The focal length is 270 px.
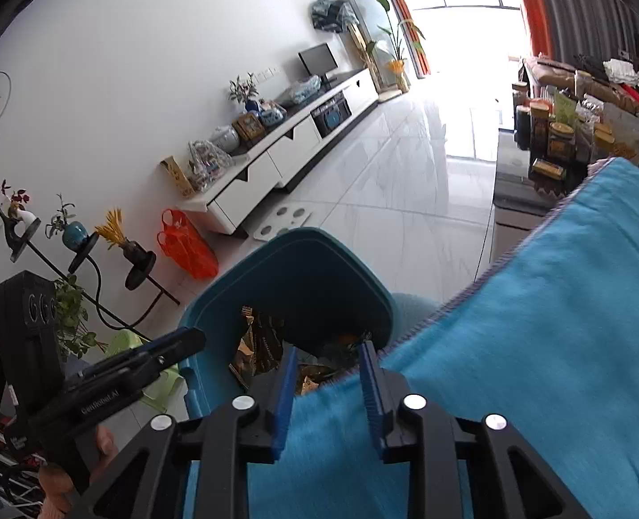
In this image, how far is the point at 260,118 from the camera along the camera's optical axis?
5.341 feet

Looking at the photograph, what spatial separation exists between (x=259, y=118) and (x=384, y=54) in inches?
68.92

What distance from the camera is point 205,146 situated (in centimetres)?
143.5

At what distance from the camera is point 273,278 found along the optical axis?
0.968 ft

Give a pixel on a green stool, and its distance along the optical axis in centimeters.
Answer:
[163, 391], 102.4 centimeters

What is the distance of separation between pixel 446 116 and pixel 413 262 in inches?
61.46

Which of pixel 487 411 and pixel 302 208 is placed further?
pixel 302 208

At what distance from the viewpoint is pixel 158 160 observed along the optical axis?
1.332 metres

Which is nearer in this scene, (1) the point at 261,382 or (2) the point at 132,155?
(1) the point at 261,382

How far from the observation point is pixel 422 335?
4.87 inches

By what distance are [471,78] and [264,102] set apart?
8.024 feet

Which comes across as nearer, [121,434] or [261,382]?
[261,382]

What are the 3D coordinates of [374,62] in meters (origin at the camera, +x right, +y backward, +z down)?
(0.546, -2.294, -2.099)

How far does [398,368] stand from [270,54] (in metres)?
2.356

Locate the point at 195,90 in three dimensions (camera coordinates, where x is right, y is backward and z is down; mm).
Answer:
(-788, -1368, -1095)

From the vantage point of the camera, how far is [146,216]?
1.348m

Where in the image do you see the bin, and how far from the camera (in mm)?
[298, 261], 292 mm

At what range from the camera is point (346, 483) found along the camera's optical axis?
82 millimetres

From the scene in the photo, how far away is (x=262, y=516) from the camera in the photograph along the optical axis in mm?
81
